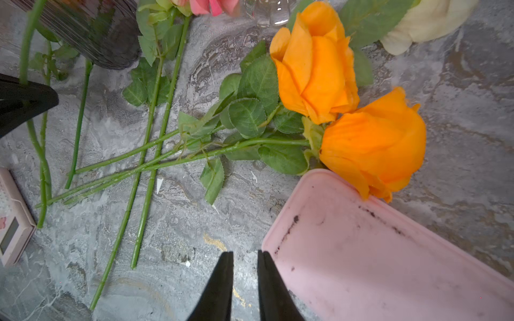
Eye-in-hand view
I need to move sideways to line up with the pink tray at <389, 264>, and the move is 0.095 m to the right.
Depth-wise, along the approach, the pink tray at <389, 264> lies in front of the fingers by 0.016 m.
